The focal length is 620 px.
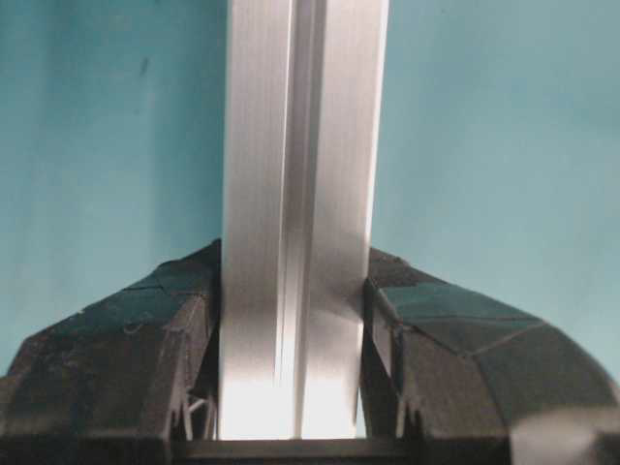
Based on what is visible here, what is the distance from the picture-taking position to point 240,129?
118 millimetres

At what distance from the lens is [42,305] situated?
244 mm

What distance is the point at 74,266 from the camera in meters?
0.241

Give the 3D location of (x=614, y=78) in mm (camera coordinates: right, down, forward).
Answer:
(122, -58, 237)

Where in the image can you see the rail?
(301, 194)

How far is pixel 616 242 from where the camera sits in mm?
259

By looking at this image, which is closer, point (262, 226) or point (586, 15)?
point (262, 226)

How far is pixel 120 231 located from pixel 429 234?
0.403ft

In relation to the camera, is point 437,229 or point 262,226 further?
point 437,229

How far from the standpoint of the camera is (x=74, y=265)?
241 millimetres

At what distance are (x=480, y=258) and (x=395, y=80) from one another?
0.270 feet

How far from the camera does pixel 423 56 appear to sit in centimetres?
22.9

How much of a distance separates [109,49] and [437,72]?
0.395 ft

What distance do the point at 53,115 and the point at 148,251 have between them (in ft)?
0.201

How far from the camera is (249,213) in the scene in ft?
0.398

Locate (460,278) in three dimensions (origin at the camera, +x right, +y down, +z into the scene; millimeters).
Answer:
(67, 21, 257)

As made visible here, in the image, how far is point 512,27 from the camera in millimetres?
230
